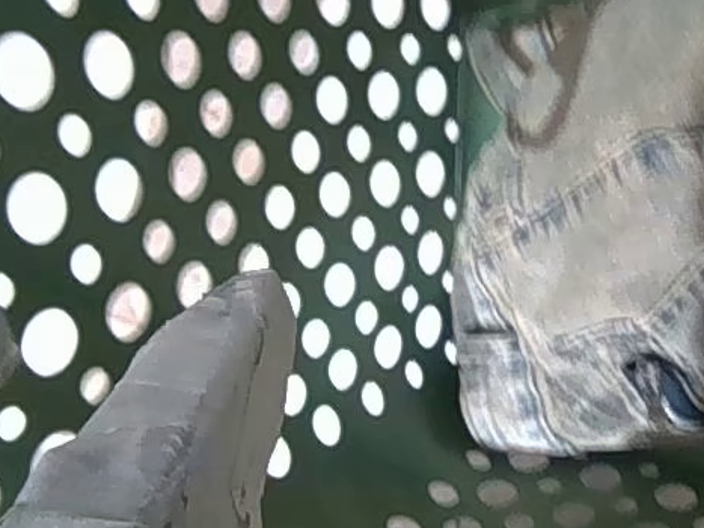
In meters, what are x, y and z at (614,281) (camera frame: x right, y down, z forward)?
(0.091, 0.006, 0.334)

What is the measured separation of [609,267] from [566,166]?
0.126 feet

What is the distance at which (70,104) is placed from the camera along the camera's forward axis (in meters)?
0.283

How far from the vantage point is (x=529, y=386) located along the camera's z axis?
15.81 inches

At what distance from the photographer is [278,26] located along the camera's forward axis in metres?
0.339

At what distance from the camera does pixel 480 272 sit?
0.408 metres

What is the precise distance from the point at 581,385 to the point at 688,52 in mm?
146

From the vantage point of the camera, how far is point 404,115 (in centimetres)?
39.8

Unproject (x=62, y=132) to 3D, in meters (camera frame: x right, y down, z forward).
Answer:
(-0.073, -0.034, 0.282)

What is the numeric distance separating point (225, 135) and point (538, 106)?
11.1 centimetres

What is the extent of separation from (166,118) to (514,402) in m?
0.185

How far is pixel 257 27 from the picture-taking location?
1.089 ft

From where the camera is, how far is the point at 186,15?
1.014ft

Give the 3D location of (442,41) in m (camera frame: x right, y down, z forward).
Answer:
(0.038, -0.091, 0.409)

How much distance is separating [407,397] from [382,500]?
48 millimetres

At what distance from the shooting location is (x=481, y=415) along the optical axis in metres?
0.418

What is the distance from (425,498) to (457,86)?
17.3 centimetres

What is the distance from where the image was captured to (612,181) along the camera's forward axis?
32.0cm
